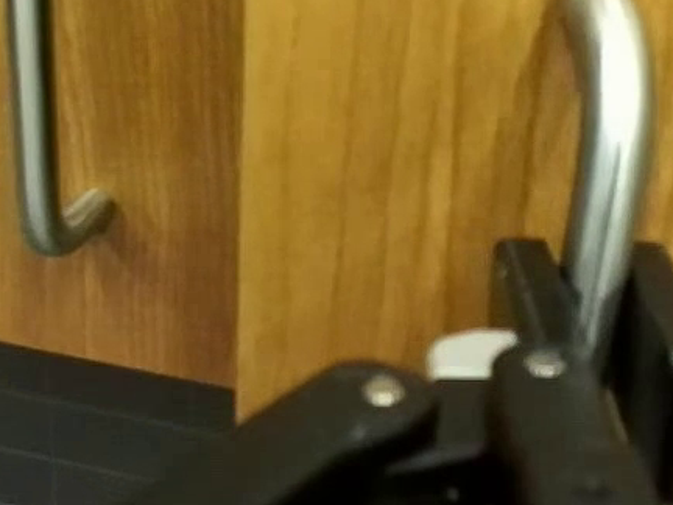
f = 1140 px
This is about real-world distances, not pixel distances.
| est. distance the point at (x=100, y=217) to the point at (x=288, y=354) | 9.9 cm |
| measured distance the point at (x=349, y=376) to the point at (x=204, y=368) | 19.6 cm |
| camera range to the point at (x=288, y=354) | 21.0 cm |
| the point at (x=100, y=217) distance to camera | 29.1 cm |
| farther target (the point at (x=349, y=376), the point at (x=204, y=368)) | The point at (x=204, y=368) |
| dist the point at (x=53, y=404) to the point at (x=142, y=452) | 6.3 cm |
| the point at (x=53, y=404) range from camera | 73.2 cm |
